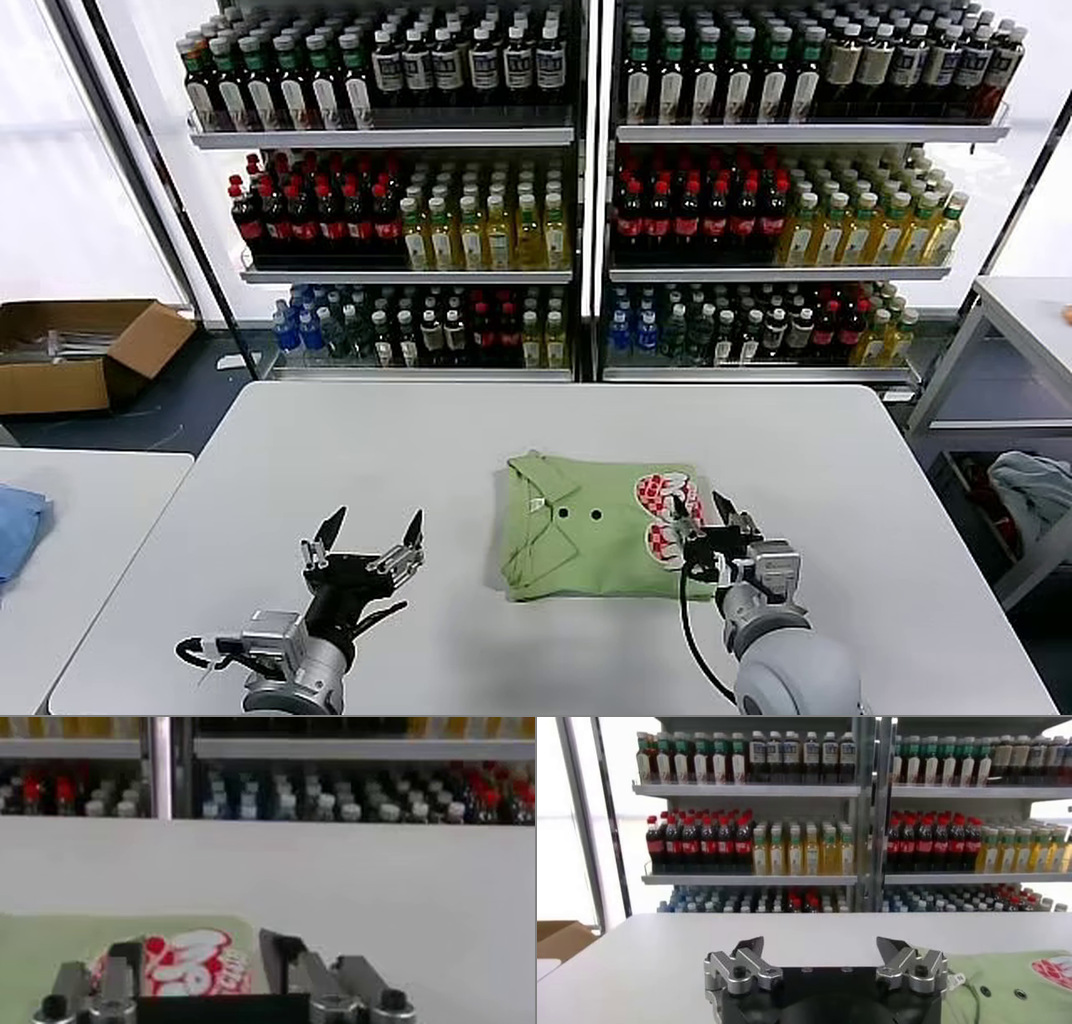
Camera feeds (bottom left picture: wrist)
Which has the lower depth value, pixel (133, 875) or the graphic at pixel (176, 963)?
The graphic at pixel (176, 963).
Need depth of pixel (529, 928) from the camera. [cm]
41.3 cm.
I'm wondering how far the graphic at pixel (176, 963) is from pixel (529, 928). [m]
0.266 m.
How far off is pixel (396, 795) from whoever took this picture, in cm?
121.2 cm.
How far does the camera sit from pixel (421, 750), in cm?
103.6 cm.
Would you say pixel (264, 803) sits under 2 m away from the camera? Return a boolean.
True
